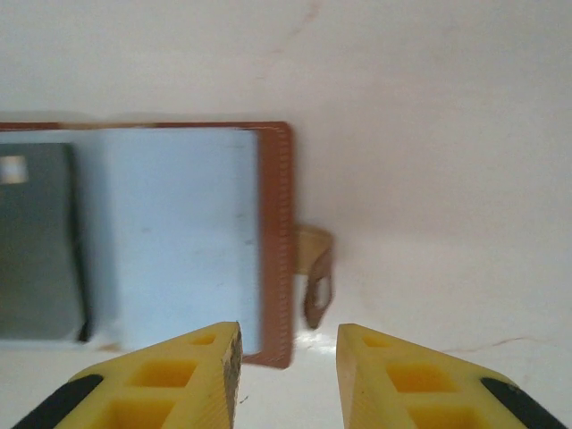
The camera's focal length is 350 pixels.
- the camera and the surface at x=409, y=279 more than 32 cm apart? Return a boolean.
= false
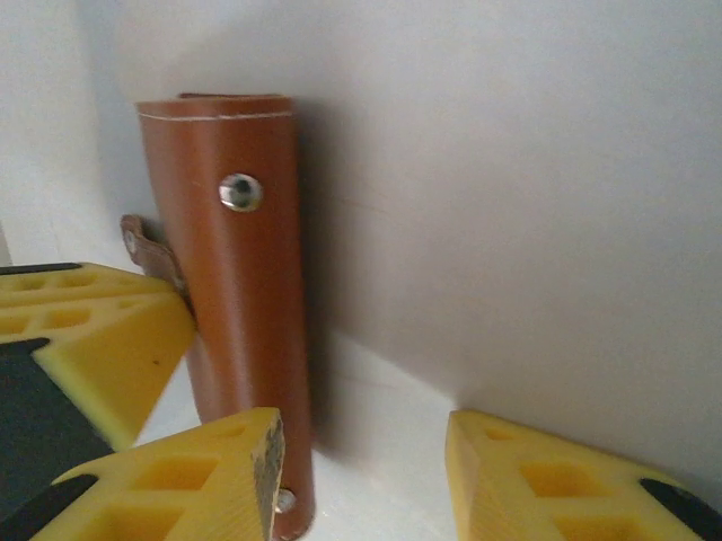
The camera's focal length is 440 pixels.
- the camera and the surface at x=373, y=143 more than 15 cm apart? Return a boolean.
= false
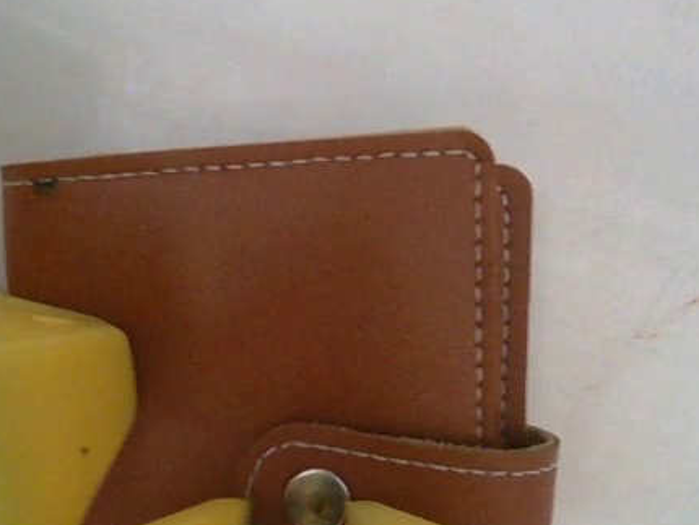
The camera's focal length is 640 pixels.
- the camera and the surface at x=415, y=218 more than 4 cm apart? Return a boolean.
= true
